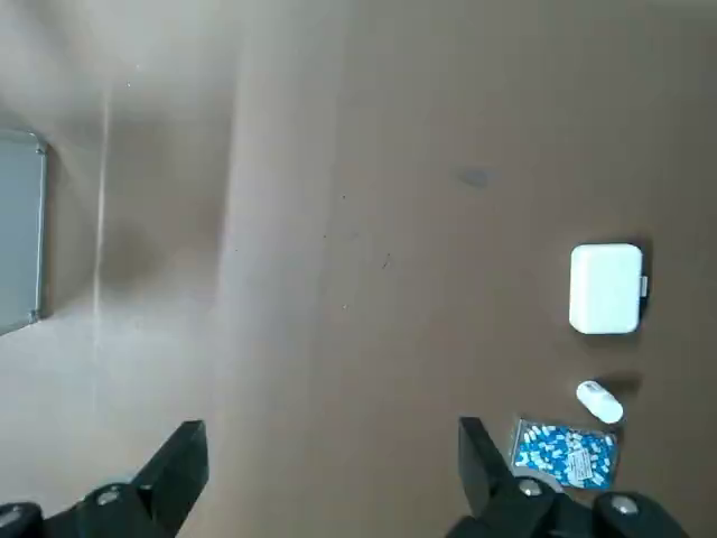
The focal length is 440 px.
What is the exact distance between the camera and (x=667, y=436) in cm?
57.6

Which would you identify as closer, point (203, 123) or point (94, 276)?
point (203, 123)

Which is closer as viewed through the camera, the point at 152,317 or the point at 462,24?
the point at 462,24

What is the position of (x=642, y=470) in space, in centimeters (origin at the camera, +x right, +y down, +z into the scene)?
(38.4, 27.1, 58.5)

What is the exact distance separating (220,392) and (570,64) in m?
0.61

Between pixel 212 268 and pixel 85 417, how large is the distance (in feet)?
0.95

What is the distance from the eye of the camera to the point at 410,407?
58.4cm

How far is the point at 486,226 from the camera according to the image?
1.780 ft

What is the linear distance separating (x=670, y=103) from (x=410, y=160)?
1.032 ft

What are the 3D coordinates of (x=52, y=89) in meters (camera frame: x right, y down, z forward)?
(-0.385, -0.227, 0.538)

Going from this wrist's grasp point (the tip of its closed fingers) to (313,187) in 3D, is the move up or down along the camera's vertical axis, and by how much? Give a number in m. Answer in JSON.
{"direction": "up", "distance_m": 0.159}

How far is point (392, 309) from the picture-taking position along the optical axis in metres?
0.56

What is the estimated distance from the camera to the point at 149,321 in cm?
58.0

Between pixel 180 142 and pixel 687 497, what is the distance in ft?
2.69

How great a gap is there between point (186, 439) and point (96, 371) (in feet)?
1.88

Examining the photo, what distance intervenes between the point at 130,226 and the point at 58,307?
15.5 cm

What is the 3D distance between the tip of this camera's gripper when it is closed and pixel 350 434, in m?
0.47

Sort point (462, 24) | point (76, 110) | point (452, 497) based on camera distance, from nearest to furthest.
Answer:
1. point (462, 24)
2. point (76, 110)
3. point (452, 497)

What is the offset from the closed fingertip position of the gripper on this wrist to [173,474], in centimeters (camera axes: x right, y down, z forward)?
(-4.1, -0.1, -4.2)

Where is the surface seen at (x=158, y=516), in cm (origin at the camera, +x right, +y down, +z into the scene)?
(-5.0, 6.1, 10.8)

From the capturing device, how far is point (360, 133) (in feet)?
1.74

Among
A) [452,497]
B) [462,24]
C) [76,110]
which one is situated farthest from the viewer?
[452,497]

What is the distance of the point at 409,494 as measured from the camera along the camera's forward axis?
604 millimetres

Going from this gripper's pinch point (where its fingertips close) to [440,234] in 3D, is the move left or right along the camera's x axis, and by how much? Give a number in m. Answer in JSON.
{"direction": "right", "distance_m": 0.110}

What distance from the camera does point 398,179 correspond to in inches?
21.19

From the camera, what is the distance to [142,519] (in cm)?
8.5

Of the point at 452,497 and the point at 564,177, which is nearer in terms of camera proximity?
the point at 564,177
